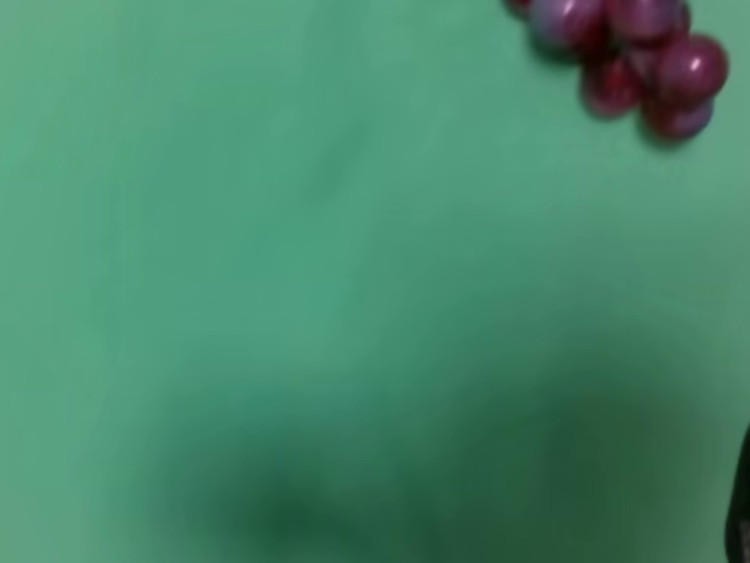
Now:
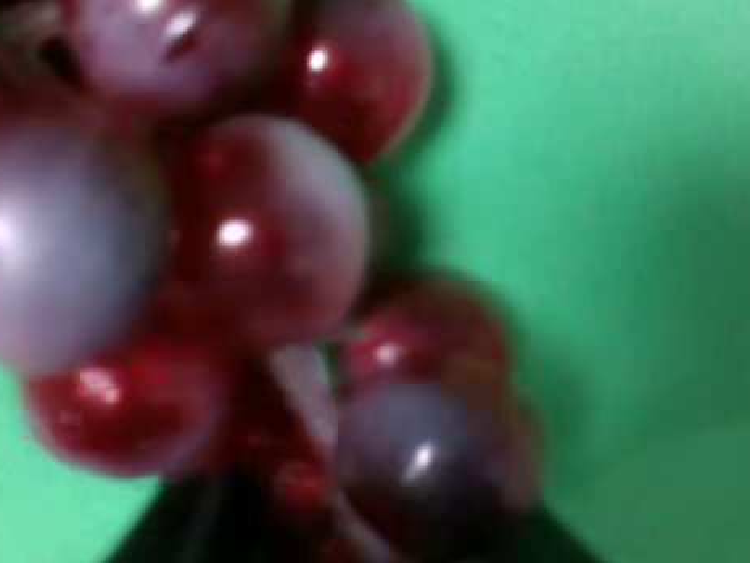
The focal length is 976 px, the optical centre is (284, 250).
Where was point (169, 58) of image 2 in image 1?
out of view
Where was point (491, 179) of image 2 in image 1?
out of view
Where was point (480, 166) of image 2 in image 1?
out of view
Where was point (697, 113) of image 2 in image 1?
out of view
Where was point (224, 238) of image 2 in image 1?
out of view
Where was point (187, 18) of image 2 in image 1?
out of view
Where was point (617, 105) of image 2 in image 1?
out of view
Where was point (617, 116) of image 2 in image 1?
out of view
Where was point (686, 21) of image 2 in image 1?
out of view
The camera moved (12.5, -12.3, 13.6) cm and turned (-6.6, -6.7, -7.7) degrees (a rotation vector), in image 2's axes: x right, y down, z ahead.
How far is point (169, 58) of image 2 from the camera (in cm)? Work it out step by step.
Match in image 1: out of view, so can't triangulate
Depth by eye ≈ 8.5 cm
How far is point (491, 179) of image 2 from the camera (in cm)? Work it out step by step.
Match in image 1: out of view, so can't triangulate
Depth by eye ≈ 11.6 cm
